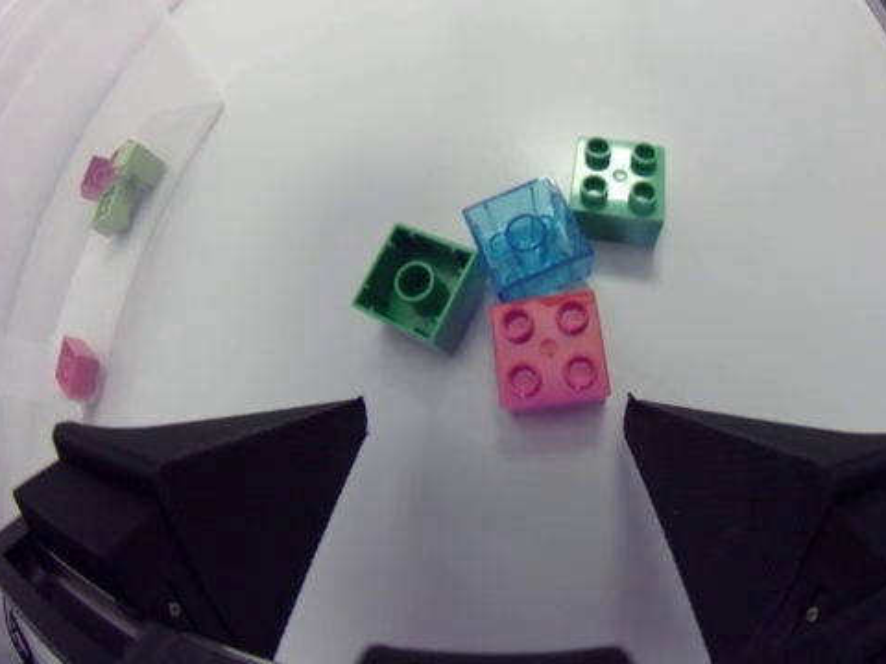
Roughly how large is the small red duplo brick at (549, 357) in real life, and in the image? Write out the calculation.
Physical span ~ 3.2 cm
Edges: (541, 297), (556, 407)
Apparent span = sqrt((556 - 541)**2 + (407 - 297)**2) = 111 px
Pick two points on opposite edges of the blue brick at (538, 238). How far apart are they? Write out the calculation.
Physical span ~ 3.2 cm
Edges: (484, 262), (577, 222)
Apparent span = sqrt((577 - 484)**2 + (262 - 222)**2) = 101 px
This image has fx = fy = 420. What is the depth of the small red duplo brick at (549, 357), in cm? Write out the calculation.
Depth = focal length * physical span / apparent span = 420 * 3.2 / 111 = 12.1 cm
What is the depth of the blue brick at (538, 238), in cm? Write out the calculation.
Depth = focal length * physical span / apparent span = 420 * 3.2 / 101 = 13.3 cm
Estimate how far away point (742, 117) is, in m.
0.152
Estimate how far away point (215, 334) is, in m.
0.165
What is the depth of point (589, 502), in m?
0.119
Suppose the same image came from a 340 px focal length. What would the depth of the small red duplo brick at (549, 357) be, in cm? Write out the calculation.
Depth = focal length * physical span / apparent span = 340 * 3.2 / 111 = 9.8 cm
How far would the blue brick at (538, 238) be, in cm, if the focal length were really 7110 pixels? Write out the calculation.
Depth = focal length * physical span / apparent span = 7110 * 3.2 / 101 = 225.3 cm
